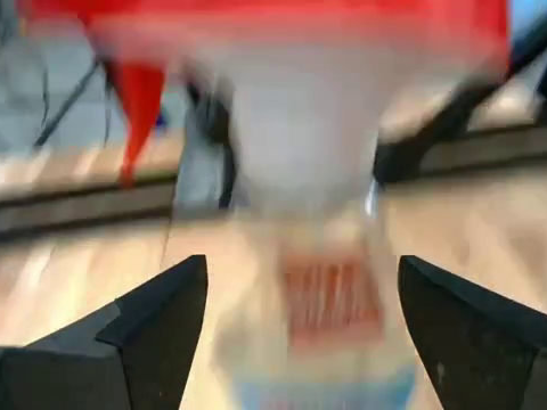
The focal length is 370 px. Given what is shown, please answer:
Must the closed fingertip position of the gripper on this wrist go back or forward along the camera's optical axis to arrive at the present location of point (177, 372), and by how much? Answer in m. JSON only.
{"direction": "back", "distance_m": 0.028}

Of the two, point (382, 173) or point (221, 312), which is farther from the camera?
point (382, 173)

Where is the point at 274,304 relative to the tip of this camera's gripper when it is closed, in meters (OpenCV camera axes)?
(-0.009, 0.063, 0.199)

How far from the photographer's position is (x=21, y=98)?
256.1cm

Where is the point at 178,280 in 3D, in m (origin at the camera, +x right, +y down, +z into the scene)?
(-0.022, 0.018, 0.085)

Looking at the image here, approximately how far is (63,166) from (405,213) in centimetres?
44.3

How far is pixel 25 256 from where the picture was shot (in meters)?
0.39

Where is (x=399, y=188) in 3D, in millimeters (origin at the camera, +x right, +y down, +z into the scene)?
(131, -17, 386)

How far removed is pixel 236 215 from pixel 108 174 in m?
0.19

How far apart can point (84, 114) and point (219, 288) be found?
226.1cm

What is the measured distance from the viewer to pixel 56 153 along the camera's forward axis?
53.0cm

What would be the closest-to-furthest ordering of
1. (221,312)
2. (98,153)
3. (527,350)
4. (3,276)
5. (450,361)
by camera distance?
1. (527,350)
2. (450,361)
3. (221,312)
4. (3,276)
5. (98,153)

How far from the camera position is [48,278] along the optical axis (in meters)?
0.36

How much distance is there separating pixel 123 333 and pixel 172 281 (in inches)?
0.93

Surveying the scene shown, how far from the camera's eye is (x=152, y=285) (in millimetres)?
83

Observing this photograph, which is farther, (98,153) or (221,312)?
(98,153)

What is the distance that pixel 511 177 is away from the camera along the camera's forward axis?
37.5 cm

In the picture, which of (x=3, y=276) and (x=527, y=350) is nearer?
(x=527, y=350)

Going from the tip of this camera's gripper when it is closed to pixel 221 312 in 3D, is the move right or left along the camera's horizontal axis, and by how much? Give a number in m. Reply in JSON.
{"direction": "left", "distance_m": 0.053}

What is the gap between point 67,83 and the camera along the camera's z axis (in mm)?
2568

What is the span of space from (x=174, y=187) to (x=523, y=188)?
1.183ft

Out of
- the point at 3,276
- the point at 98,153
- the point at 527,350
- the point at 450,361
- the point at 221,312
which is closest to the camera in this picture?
the point at 527,350

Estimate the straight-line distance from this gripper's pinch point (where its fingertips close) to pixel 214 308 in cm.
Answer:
22.4

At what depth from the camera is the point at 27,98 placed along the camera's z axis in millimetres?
2543

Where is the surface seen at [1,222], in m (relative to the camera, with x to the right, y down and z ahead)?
(-0.306, 0.020, 0.410)

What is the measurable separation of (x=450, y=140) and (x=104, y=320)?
41.6 centimetres

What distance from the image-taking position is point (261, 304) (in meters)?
0.31
